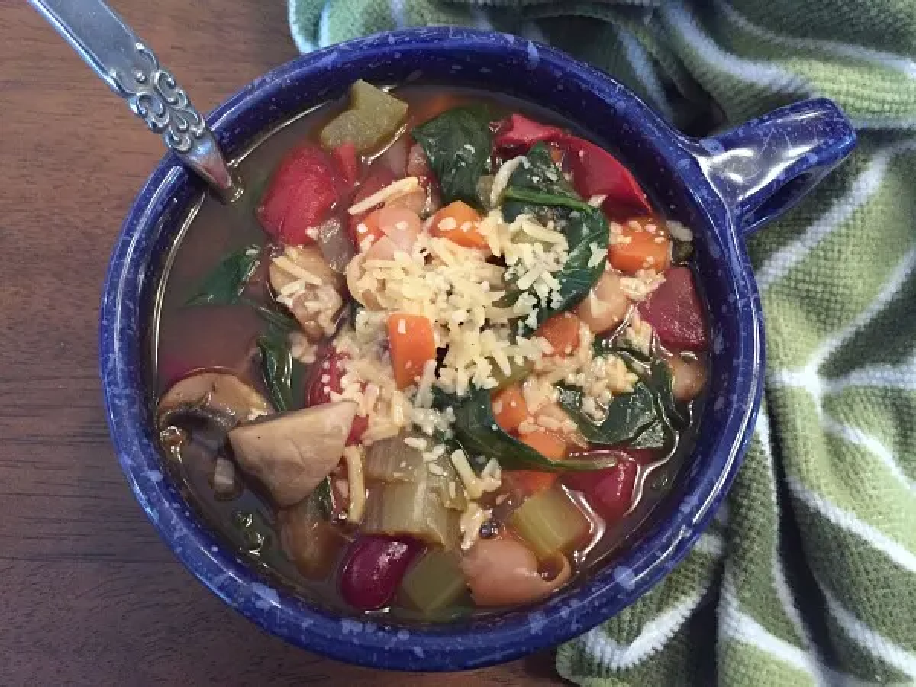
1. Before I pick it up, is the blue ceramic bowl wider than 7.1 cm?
Yes.
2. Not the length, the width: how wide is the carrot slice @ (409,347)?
0.9 cm.
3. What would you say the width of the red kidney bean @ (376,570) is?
1.2 cm.
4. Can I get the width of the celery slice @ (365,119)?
1.3 cm.
